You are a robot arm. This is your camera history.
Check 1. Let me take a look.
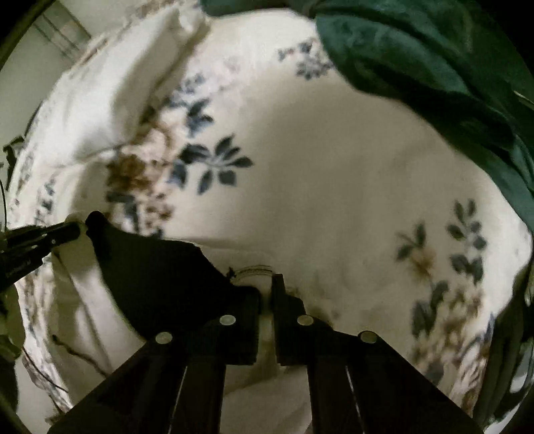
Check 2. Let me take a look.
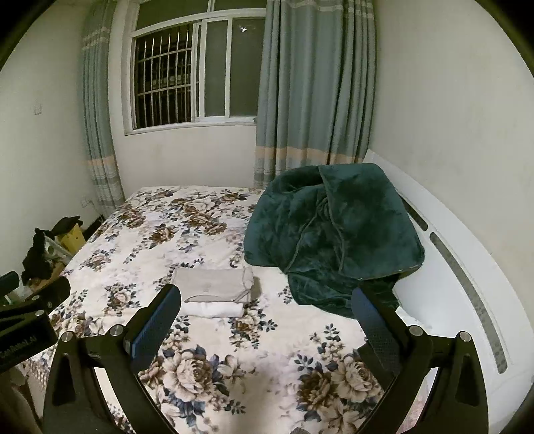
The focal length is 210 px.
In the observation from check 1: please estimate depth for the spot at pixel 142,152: 10.4 cm
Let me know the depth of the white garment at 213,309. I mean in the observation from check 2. 70.7 cm
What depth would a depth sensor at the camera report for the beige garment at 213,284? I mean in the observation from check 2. 75.5 cm
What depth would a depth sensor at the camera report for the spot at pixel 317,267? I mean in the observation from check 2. 88.3 cm
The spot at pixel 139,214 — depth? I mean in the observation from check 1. 9.8 cm
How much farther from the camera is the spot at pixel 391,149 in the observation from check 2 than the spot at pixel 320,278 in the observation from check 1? 100.1 cm
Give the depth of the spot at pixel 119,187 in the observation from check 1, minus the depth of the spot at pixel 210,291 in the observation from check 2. -61.8 cm
